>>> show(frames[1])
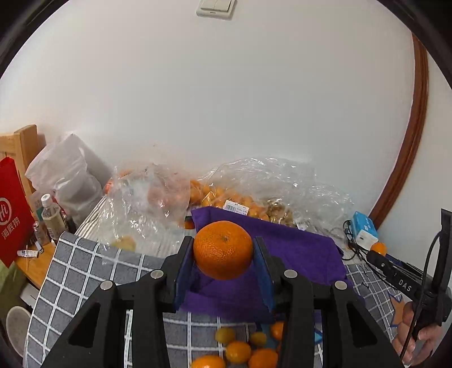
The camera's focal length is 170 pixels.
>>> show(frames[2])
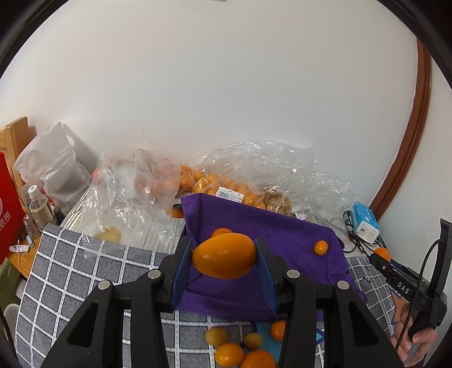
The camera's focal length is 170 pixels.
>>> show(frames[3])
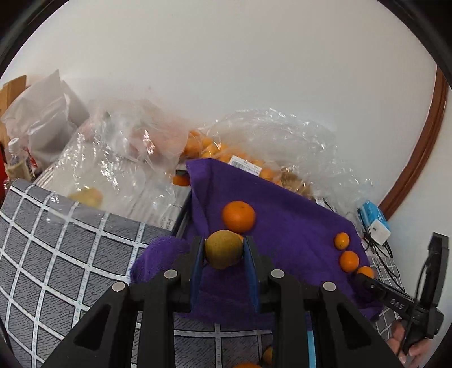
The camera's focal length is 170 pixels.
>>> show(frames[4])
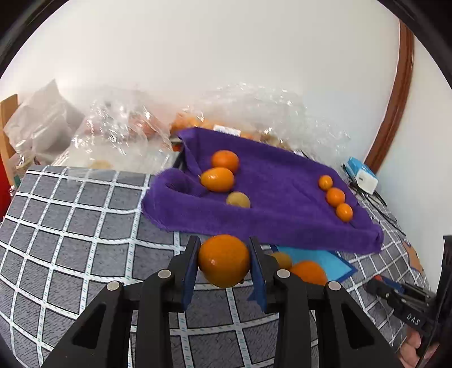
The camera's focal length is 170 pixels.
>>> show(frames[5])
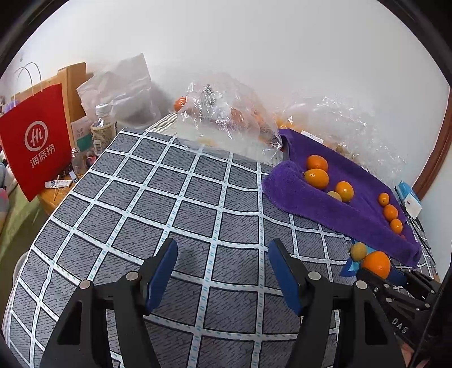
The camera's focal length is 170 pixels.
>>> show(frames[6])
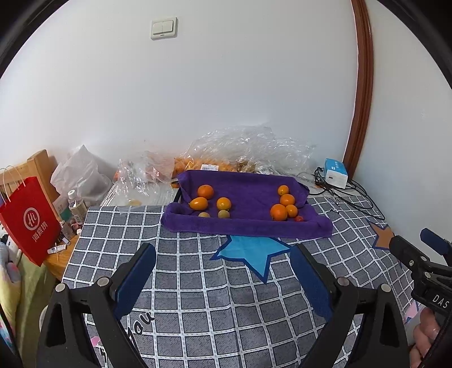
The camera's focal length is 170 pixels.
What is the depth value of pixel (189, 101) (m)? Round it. 0.51
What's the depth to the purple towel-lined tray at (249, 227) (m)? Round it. 0.34
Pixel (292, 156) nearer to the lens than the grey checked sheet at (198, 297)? no
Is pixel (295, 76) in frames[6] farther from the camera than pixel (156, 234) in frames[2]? yes
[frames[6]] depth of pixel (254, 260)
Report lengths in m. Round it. 0.31
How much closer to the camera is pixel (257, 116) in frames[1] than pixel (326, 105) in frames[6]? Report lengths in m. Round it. 0.14
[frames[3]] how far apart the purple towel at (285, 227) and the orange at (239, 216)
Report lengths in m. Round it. 0.10
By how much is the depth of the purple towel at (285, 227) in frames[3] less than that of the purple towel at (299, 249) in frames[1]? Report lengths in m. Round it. 0.10
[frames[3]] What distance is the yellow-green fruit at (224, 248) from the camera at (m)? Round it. 0.11
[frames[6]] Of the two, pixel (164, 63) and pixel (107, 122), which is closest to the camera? pixel (164, 63)
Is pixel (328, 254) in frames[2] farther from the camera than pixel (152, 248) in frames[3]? yes
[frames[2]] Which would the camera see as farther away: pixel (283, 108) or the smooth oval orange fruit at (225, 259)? pixel (283, 108)
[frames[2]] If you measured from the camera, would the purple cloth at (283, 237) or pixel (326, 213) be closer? purple cloth at (283, 237)
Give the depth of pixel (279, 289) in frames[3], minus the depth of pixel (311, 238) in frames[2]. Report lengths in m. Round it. -0.28
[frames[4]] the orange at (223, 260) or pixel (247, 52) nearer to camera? orange at (223, 260)
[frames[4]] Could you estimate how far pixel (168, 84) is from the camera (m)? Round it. 0.35
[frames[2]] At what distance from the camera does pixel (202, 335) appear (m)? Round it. 0.17
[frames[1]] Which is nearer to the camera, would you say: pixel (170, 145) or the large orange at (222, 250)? large orange at (222, 250)
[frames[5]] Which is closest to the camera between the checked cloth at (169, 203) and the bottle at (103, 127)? checked cloth
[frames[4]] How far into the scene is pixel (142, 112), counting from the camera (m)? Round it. 0.25
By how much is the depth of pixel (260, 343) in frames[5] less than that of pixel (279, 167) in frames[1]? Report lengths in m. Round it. 0.29
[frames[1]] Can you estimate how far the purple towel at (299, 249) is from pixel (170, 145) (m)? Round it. 0.41
